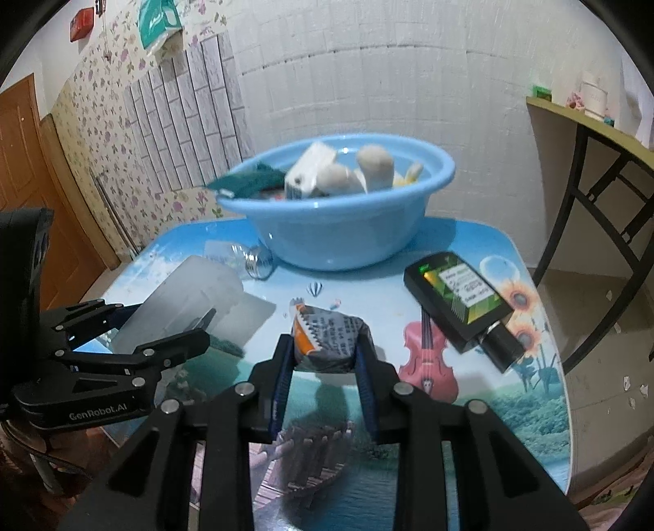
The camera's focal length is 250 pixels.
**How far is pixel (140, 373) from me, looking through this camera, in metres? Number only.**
0.098

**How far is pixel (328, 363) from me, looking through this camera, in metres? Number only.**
0.104

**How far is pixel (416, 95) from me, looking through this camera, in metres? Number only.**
0.533

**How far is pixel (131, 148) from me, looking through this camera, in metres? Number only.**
0.829

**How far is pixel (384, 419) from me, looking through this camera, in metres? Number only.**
0.065

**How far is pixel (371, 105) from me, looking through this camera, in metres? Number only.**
0.589

